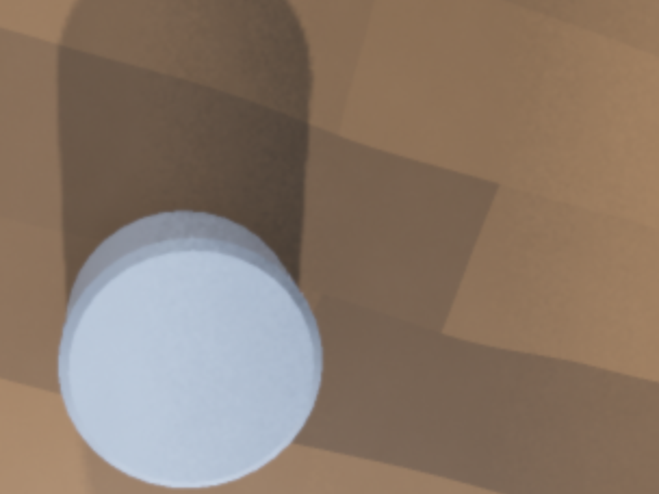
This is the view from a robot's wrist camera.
Q1. How long would a straight line from the point at (376, 157) to the cylinder at (187, 352) be? [cm]
A1. 4.1

Q2. Please tell me the depth of the cylinder at (187, 352) as seen from the camera. [cm]
A2. 12.4

Q3. Who is nearer to the camera, the point at (373, 211) or the point at (222, 282)?
A3. point at (222, 282)

Q4. I want to know how far the point at (224, 282) is from the camera. [cm]
A4. 12.3

Q5. Can you tell how far the point at (209, 40) is from the camera? [cm]
A5. 13.8

Q6. Range to the point at (376, 157)? [cm]
A6. 14.6

